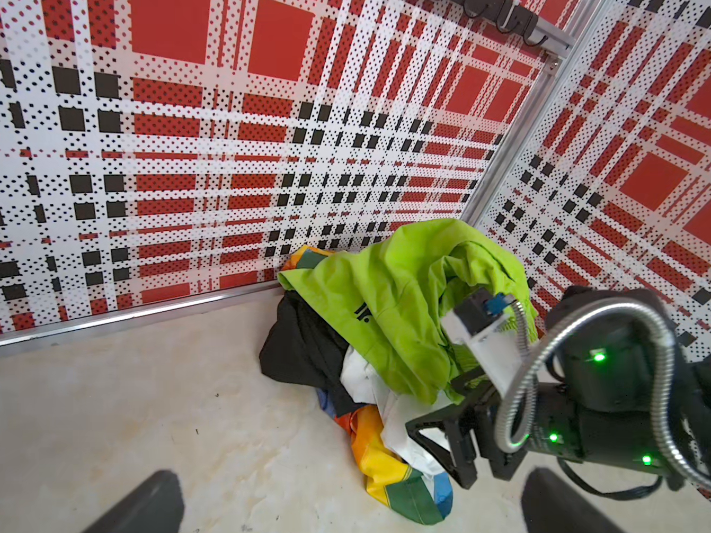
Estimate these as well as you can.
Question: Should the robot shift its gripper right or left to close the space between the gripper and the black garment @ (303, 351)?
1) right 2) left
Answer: 2

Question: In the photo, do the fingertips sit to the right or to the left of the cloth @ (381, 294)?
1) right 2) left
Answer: 2

